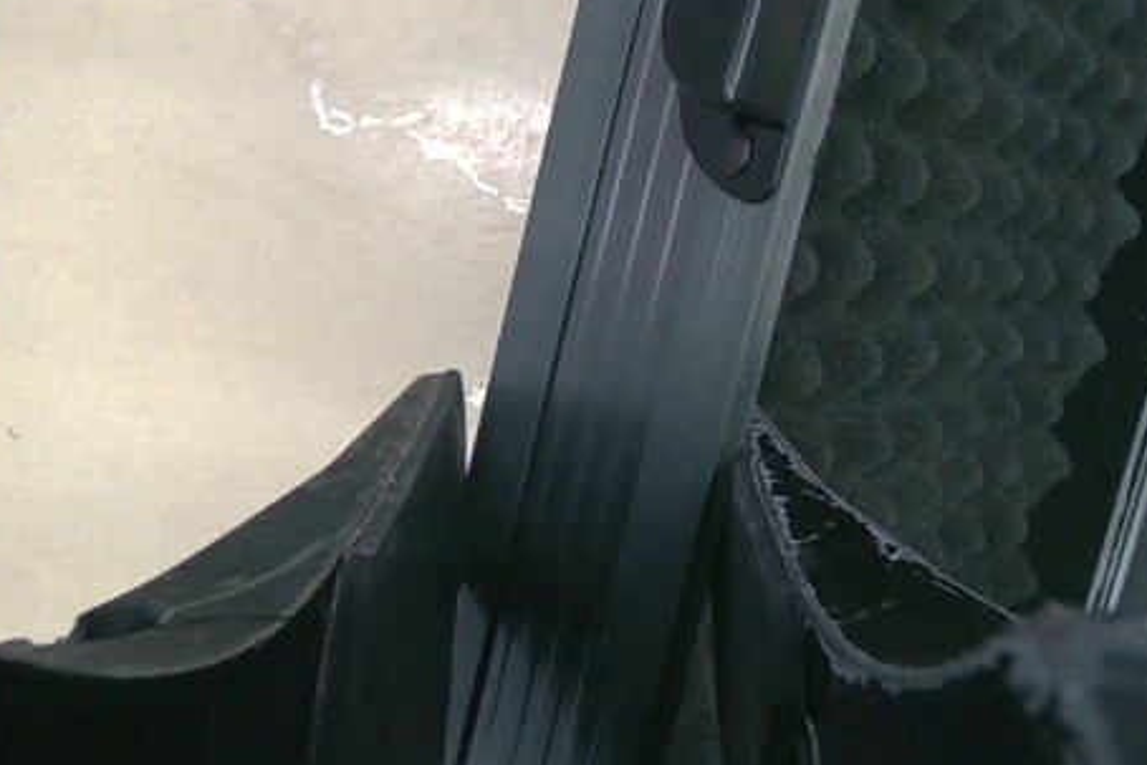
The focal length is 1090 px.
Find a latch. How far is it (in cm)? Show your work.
Location: (738, 11)
Edges: (666, 7), (806, 43)
Span in the image = sqrt((806 - 666)**2 + (43 - 7)**2) = 145 px
Actual span ~ 1.5 cm
Depth = focal length * actual span / span in the image = 1090 * 1.5 / 145 = 11.3 cm
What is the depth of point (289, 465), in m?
0.344
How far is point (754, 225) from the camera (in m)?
0.114
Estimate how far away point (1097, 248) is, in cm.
24.9
